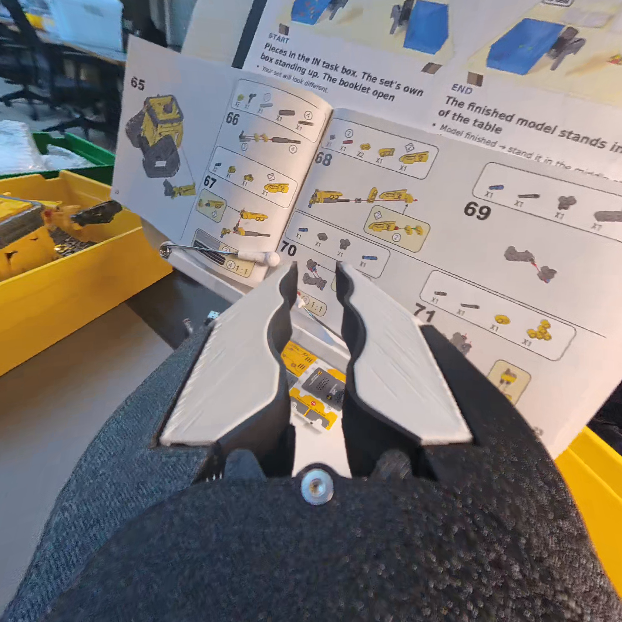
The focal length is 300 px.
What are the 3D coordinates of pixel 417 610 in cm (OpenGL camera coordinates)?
(1.4, -3.9, -4.1)

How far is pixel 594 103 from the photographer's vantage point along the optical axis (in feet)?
0.42

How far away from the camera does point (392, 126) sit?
162mm

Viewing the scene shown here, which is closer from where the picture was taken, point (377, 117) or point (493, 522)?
point (493, 522)

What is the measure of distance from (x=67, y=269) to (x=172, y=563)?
1.167 feet

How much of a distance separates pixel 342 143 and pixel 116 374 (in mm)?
320

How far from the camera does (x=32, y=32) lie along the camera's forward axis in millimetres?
2189

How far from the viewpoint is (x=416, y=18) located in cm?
15.6

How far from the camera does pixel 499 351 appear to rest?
15.0cm

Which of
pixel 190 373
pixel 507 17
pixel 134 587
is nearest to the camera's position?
pixel 134 587

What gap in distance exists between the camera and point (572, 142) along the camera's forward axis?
0.13 m

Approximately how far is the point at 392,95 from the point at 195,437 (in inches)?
7.74

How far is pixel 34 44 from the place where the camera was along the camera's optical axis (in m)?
2.28

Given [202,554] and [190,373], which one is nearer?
[202,554]

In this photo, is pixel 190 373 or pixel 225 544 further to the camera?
pixel 190 373

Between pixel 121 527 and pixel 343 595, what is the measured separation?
38 millimetres

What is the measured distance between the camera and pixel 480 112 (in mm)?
147

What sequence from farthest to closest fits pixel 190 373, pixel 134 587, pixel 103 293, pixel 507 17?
pixel 103 293 → pixel 507 17 → pixel 190 373 → pixel 134 587

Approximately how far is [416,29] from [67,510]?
24.1 cm

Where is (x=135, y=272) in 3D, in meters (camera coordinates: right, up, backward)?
(-0.232, 0.054, -0.400)

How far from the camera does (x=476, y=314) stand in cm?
15.4

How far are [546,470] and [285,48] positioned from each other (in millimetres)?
255

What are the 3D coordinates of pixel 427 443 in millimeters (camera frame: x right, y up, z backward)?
(25, -27, -64)
